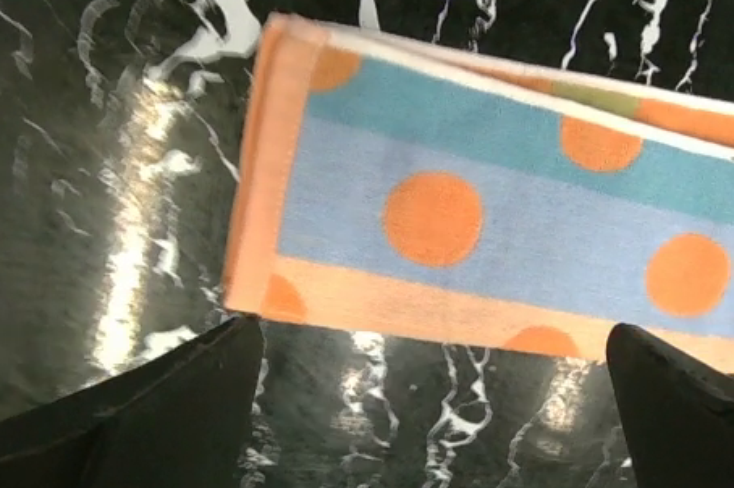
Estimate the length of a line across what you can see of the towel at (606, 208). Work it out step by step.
Real size ≈ 13.4 cm
Edge pixels: (585, 357), (625, 82)
Size in pixels = √((625 − 585)² + (357 − 82)²) = 278 px
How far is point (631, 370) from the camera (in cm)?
13.3
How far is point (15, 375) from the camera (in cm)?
26.0
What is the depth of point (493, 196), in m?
0.279
